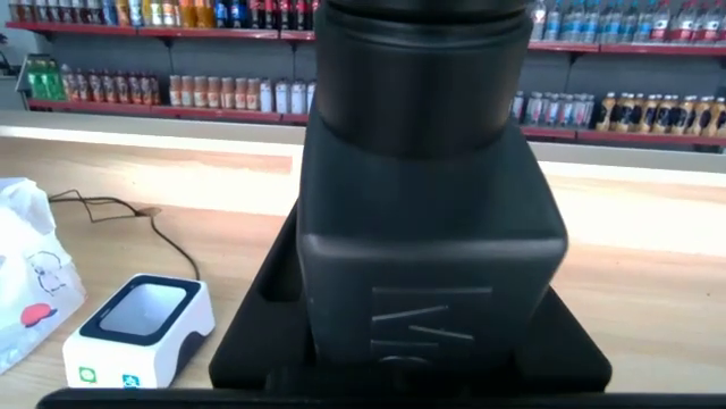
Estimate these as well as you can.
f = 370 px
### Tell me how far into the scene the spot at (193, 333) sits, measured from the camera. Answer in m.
0.386 m

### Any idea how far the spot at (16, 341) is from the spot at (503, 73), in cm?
53.8 cm

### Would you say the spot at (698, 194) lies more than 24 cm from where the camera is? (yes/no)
yes

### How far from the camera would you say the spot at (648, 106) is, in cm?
153.5 cm

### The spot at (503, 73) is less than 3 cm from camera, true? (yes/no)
no

